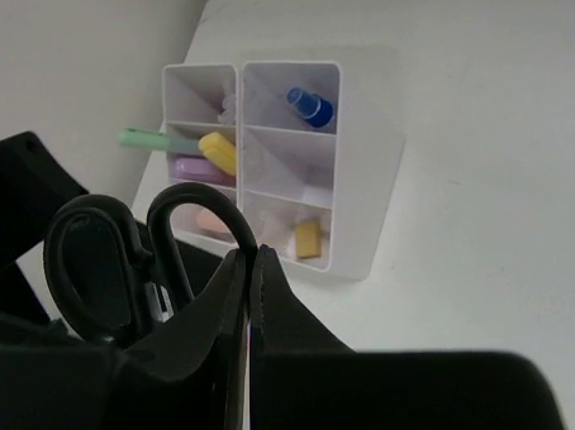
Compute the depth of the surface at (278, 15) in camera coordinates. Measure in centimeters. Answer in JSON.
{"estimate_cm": 58.1}
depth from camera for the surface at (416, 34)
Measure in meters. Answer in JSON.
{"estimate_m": 0.474}
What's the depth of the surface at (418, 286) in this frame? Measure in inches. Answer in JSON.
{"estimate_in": 16.6}
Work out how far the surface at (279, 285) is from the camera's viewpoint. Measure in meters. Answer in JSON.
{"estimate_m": 0.112}
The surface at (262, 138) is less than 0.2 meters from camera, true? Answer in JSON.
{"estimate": false}
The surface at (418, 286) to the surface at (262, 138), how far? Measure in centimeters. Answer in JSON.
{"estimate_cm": 18.0}
